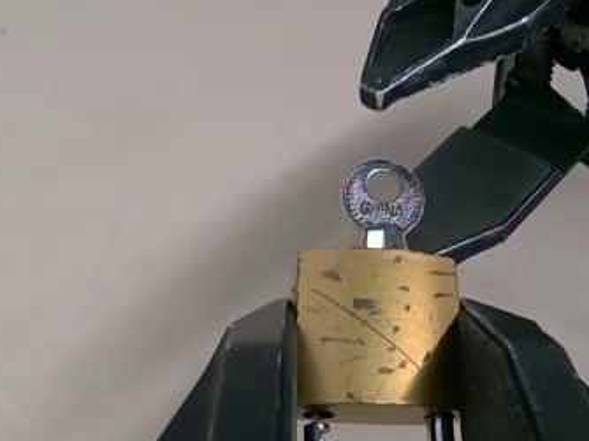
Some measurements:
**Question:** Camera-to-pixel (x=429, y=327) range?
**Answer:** It's roughly 99 millimetres from the lens.

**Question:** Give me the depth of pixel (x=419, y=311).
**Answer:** Maybe 100 millimetres.

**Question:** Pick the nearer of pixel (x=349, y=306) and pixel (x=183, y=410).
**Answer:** Pixel (x=183, y=410) is closer to the camera.

